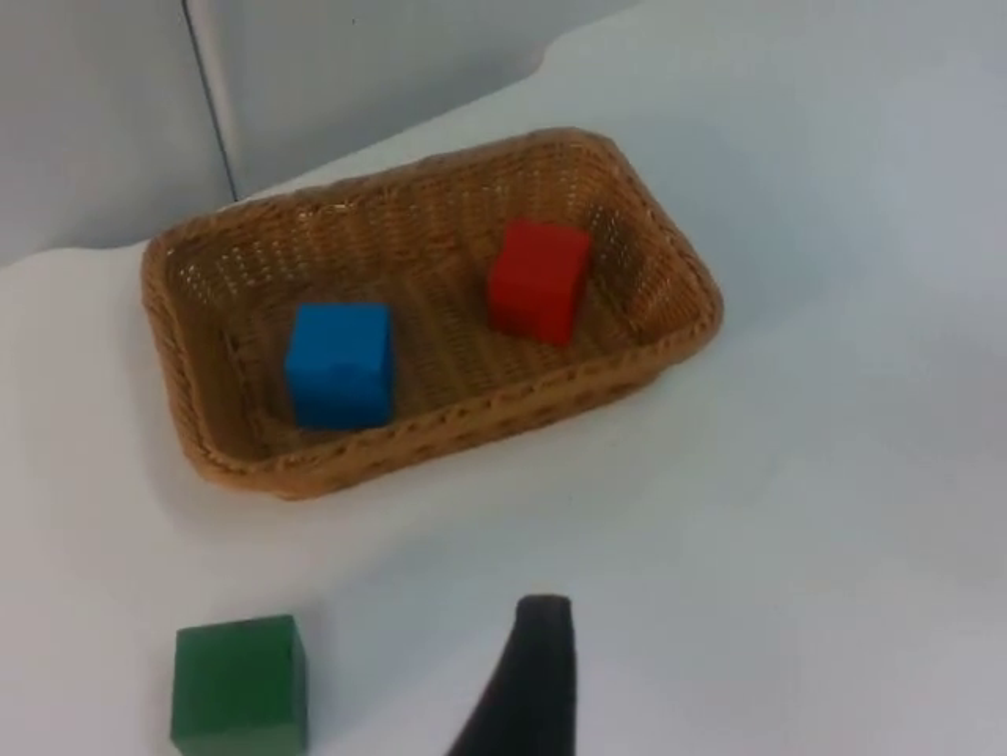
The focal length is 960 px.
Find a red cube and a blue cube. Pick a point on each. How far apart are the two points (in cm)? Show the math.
Red cube: at (540, 282), depth: about 53.8 cm
Blue cube: at (339, 364), depth: about 49.8 cm
Offset in the image plane: about 11.5 cm
Depth offset = 53.8 - 49.8 = 4.0 cm
Straight-line distance = sqrt(offset in the image plane^2 + depth offset^2) = sqrt(11.5^2 + 4.0^2) = 12.2 cm
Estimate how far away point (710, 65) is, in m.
0.78
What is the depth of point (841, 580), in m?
0.50
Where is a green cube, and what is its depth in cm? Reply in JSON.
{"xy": [239, 684], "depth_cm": 40.7}
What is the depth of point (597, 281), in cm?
61.0
